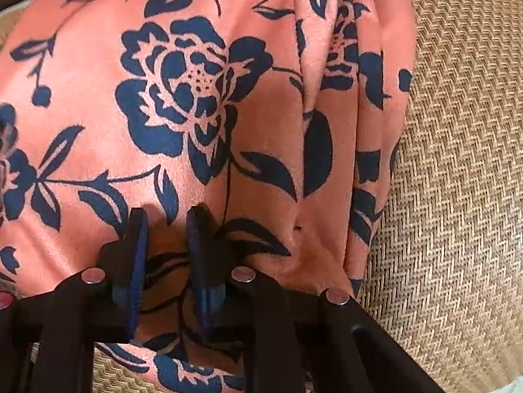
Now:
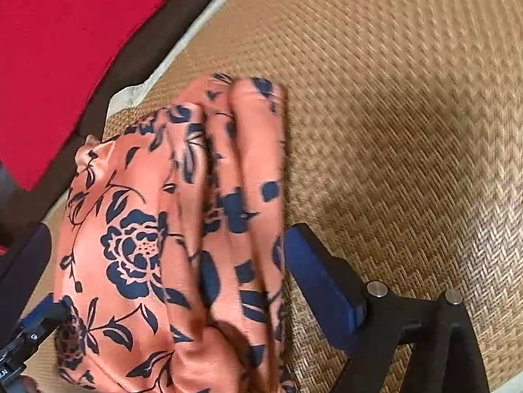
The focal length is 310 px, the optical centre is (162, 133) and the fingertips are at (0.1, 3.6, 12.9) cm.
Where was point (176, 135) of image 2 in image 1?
out of view
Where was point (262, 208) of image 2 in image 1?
[396, 94]
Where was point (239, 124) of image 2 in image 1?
out of view
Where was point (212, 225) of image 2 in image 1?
[335, 81]
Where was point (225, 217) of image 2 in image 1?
[360, 78]
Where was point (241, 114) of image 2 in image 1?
out of view
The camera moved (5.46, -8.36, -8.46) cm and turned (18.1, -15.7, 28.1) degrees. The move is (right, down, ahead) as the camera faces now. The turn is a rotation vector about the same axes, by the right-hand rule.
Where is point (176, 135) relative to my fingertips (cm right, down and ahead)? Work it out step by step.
Match in image 1: out of view, so can't triangulate
Estimated depth ≈ 23.0 cm
Right of the camera = (x − centre x) × depth / focal length = (176 − 162) × 23.0 / 310 = 1.0 cm
Down from the camera = (y − centre y) × depth / focal length = (135 − 133) × 23.0 / 310 = 0.1 cm
From the fingertips = (right, down, depth) − fingertips = (1.0, 0.1, 23.0) − (0.1, 3.6, 12.9) = (0.9, -3.5, 10.1) cm
Between the fingers? no
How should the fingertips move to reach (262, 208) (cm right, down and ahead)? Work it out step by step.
Match in image 1: (396, 94)
Lens distortion: too large to triangulate
Estimated depth ≈ 18.0 cm
Right of the camera ≈ 6.1 cm
Down from the camera ≈ 4.6 cm
From the fingertips = (right, down, depth) − fingertips = (6.1, 4.6, 18.0) − (0.1, 3.6, 12.9) = (6.0, 1.0, 5.1) cm
Between the fingers? no
